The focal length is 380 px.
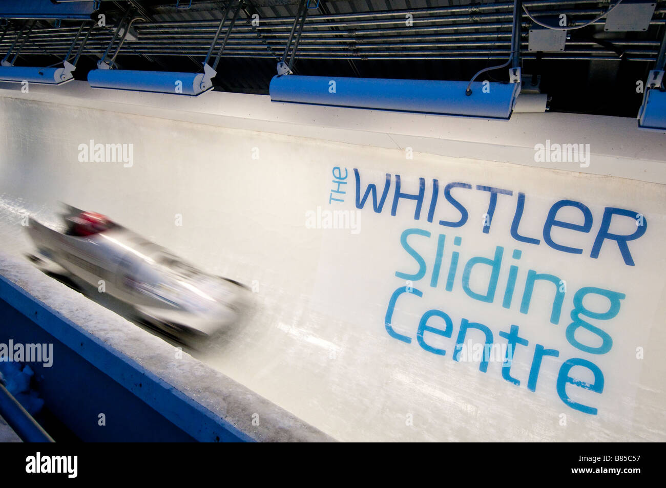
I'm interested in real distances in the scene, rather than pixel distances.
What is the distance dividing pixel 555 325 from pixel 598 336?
27 centimetres

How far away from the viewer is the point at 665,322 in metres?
2.57

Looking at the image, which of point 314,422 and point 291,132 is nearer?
point 314,422

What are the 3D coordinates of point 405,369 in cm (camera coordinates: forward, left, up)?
(319, -60, -105)

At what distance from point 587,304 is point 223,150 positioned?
13.2 ft

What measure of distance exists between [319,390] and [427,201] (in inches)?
73.3

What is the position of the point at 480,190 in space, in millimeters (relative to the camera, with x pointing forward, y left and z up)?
(3172, -1221, 446)

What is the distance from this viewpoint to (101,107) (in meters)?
5.65

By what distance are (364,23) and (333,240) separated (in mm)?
1937

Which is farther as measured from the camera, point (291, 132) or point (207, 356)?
point (291, 132)

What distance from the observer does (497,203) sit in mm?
3121

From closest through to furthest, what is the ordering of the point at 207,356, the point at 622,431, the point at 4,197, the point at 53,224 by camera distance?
the point at 622,431
the point at 207,356
the point at 53,224
the point at 4,197

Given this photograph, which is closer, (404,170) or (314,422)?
(314,422)

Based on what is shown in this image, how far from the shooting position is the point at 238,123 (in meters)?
4.21

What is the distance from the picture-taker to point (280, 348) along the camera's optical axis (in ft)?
11.4

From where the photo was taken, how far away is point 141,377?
1540mm

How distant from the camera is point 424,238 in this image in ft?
11.2

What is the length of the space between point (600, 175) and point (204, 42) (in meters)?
3.82

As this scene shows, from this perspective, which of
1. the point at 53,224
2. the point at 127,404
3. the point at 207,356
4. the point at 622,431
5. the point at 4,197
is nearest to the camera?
the point at 127,404

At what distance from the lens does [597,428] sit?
8.61ft

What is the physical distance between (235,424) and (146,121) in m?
5.14

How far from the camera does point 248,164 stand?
14.8ft

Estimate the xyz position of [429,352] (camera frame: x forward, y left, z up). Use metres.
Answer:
(3.19, -0.80, -0.90)
